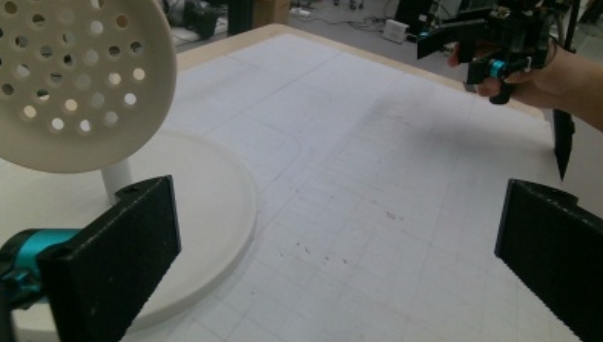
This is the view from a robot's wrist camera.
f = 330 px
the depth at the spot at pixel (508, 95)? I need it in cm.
~41.5 centimetres
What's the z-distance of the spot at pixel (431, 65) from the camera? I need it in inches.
~99.1 inches
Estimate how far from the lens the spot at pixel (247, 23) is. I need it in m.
~1.451 metres
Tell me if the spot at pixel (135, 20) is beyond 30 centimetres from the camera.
No
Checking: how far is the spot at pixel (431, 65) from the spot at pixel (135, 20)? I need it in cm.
~269.4 centimetres
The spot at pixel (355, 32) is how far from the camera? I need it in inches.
~114.3 inches
